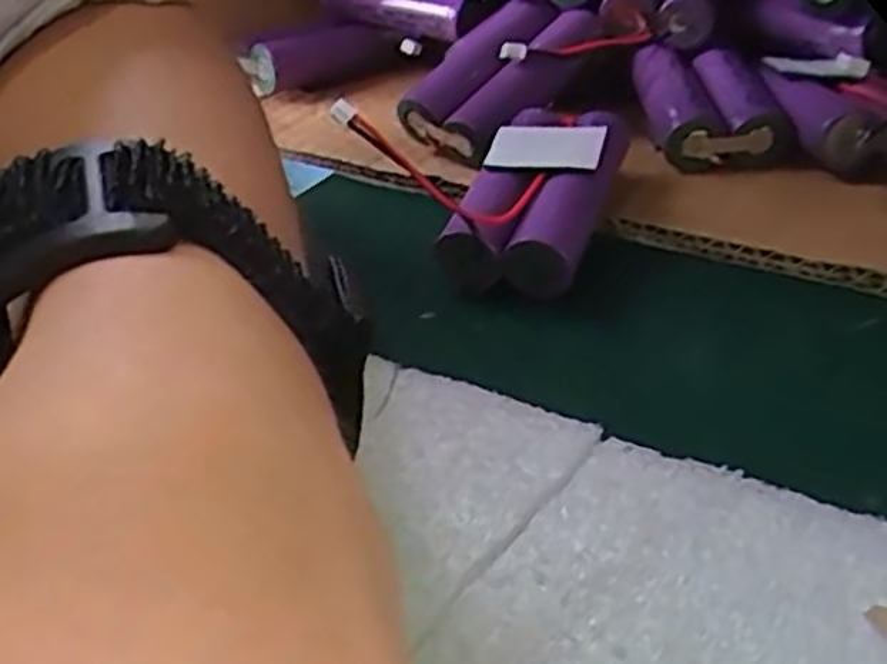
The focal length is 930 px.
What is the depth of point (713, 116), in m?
0.280
